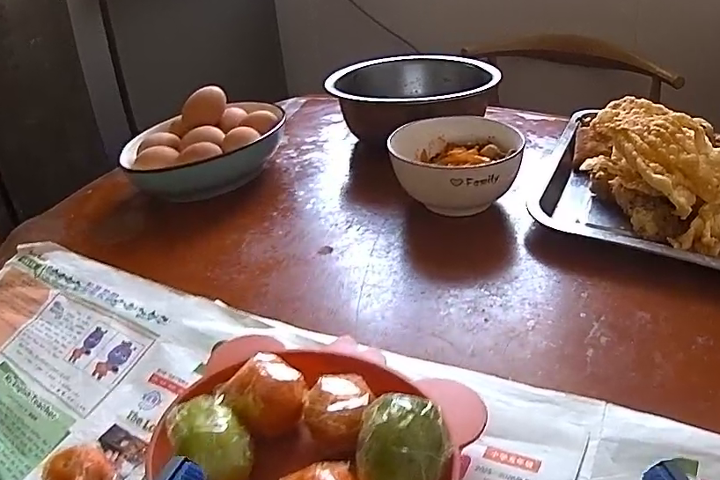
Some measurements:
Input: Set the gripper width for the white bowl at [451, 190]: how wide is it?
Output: roughly 10 centimetres
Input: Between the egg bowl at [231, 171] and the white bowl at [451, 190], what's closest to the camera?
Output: the white bowl
